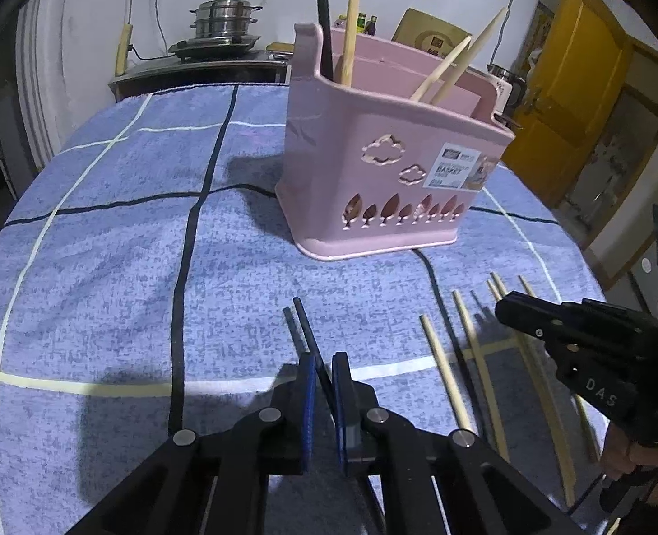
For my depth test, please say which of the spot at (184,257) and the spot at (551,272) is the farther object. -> The spot at (551,272)
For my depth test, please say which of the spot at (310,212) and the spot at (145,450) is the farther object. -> The spot at (310,212)
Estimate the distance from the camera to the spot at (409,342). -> Approximately 0.153m
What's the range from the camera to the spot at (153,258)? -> Approximately 0.150m
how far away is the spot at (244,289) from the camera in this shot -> Approximately 0.153m
